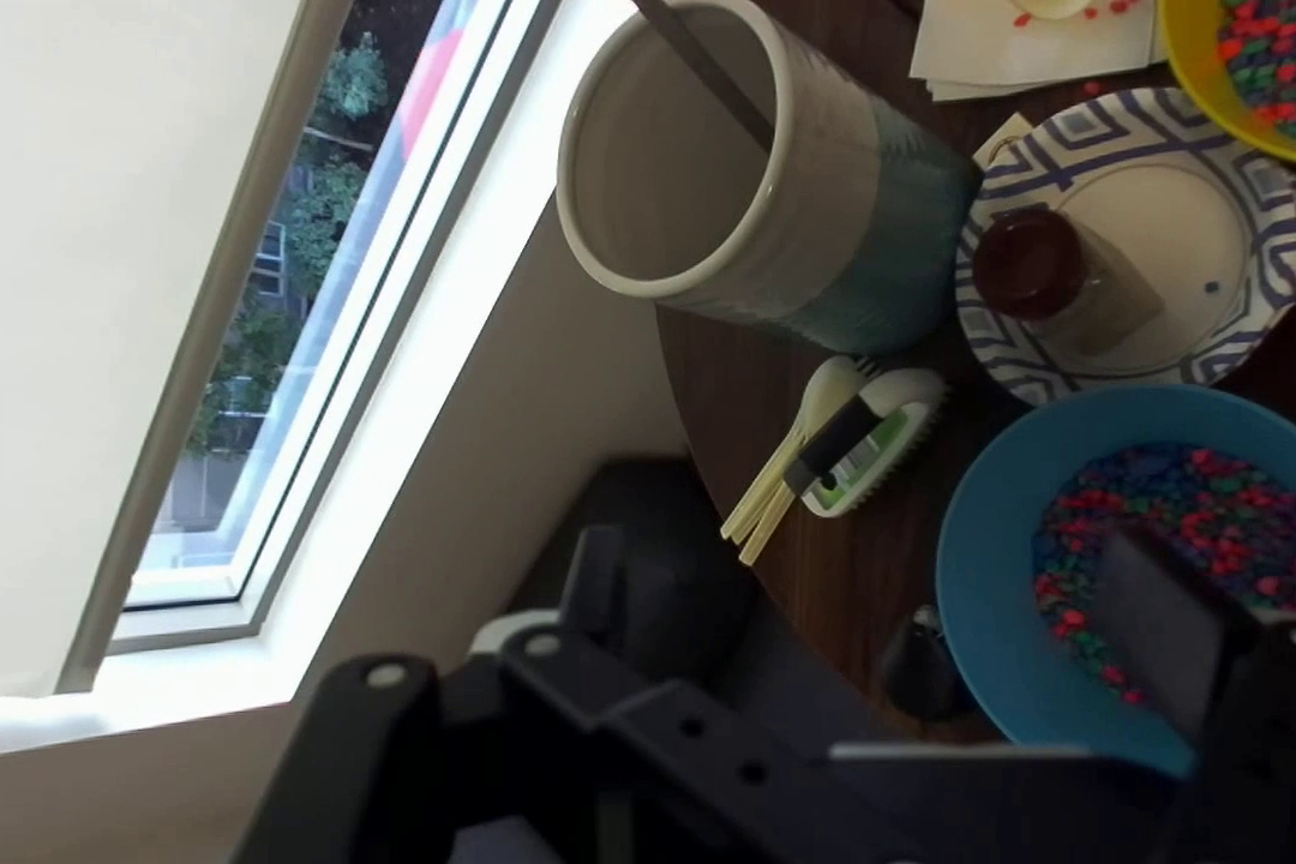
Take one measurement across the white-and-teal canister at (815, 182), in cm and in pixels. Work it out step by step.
Physical size: about 20.2 cm
Opposite edges: (566, 115), (963, 222)
Size in the image = sqrt((963 - 566)^2 + (222 - 115)^2) = 411 px
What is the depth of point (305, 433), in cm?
132.4
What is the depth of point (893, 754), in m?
0.098
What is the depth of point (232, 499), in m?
1.421
